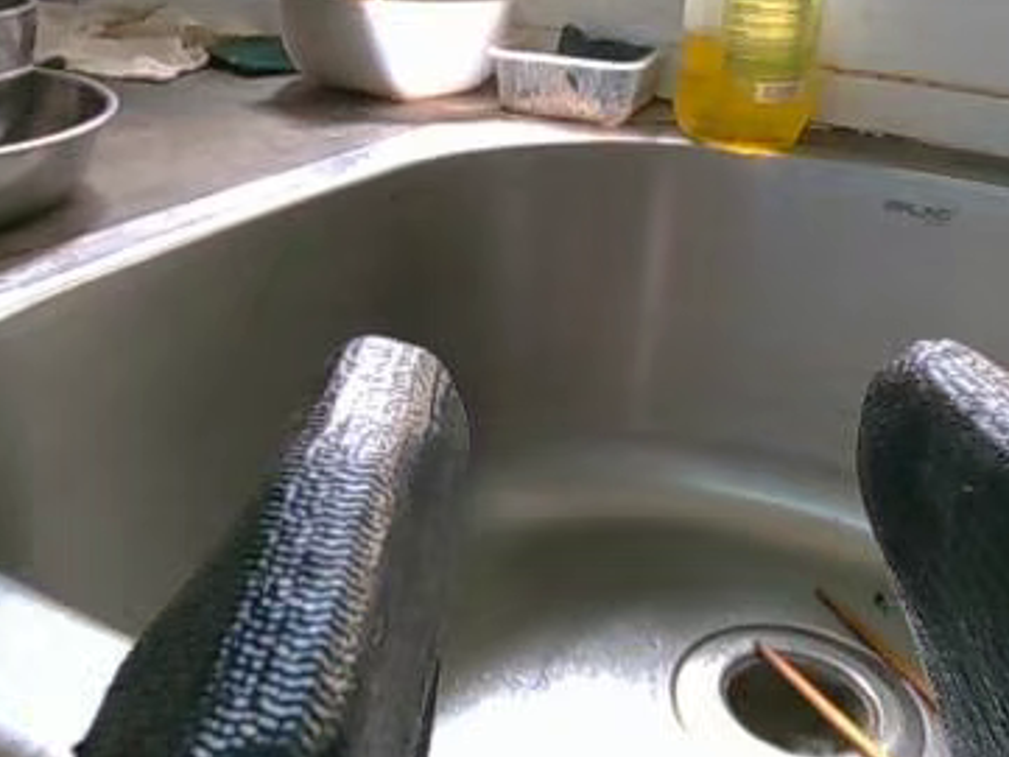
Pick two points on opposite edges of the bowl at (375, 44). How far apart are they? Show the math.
Physical span ≈ 10.6 cm
Edge pixels: (286, 40), (484, 50)
Apparent span = √((484 - 286)² + (50 - 40)²) = 198 px
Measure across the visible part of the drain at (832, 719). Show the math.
Physical span ≈ 10.3 cm
Edge pixels: (675, 688), (922, 737)
Apparent span = √((922 - 675)² + (737 - 688)²) = 252 px
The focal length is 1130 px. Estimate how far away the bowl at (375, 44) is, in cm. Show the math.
Distance = focal length × physical span / apparent span = 1130 × 10.6 / 198 = 60.5 cm
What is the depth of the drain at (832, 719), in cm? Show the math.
Distance = focal length × physical span / apparent span = 1130 × 10.3 / 252 = 46.2 cm
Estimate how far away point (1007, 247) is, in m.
0.521
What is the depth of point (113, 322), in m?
0.347
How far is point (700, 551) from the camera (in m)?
0.567
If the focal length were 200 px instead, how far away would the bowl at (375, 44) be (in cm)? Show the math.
Distance = focal length × physical span / apparent span = 200 × 10.6 / 198 = 10.7 cm
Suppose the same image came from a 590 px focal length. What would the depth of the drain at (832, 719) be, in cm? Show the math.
Distance = focal length × physical span / apparent span = 590 × 10.3 / 252 = 24.1 cm
